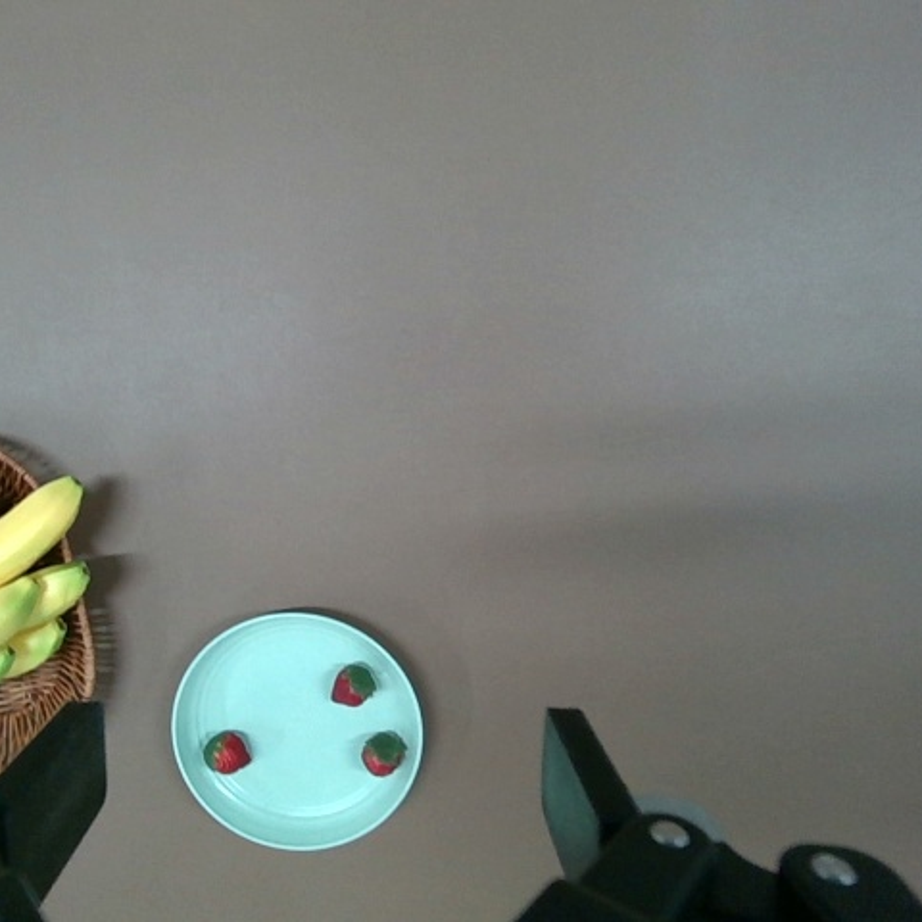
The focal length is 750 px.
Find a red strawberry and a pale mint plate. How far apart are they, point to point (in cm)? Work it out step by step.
Red strawberry: pixel (227, 753), depth ~ 59.0 cm
Pale mint plate: pixel (304, 796), depth ~ 61.1 cm
Difference across the image ~ 7.3 cm
Depth difference = 61.1 - 59.0 = 2.1 cm
Distance = sqrt(difference across the image**2 + depth difference**2) = sqrt(7.3**2 + 2.1**2) = 7.6 cm
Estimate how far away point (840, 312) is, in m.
0.551
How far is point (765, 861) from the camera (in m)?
0.604
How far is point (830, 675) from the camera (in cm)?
58.5
